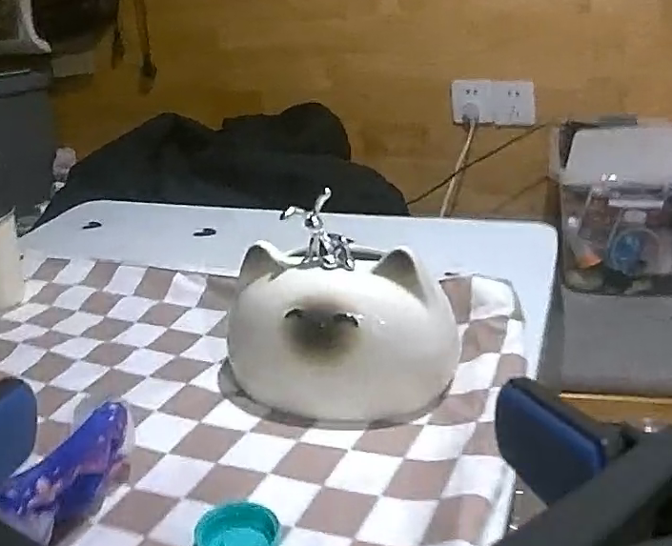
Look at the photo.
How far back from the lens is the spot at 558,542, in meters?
Around 0.067 m.
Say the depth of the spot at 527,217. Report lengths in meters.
Around 1.450 m.
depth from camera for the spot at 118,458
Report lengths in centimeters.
Around 44.0 cm.
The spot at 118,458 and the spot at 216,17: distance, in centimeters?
Around 128.4 cm.
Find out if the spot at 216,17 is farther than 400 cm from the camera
No.
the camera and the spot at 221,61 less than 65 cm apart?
No.
